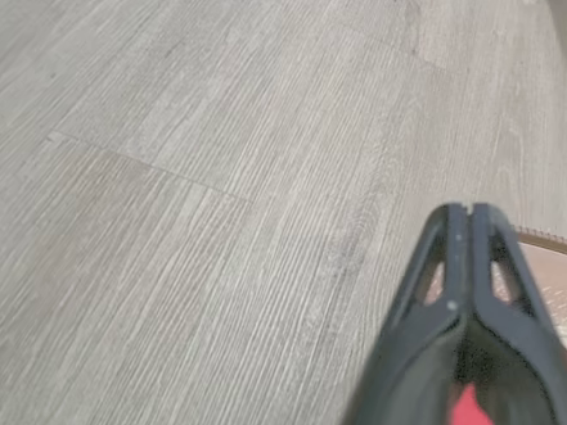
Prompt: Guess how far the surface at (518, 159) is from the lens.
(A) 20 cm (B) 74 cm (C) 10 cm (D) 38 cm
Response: (B)

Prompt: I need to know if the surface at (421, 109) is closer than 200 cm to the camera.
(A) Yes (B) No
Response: (A)

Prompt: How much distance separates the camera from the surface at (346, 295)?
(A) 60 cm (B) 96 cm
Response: (A)

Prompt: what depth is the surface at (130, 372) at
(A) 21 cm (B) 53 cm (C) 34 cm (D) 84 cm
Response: (B)

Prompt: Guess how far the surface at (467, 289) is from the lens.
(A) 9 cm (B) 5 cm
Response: (A)

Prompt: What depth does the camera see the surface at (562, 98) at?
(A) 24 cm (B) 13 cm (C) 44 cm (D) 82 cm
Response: (D)

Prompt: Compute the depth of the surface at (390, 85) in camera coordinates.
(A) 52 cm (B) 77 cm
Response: (B)

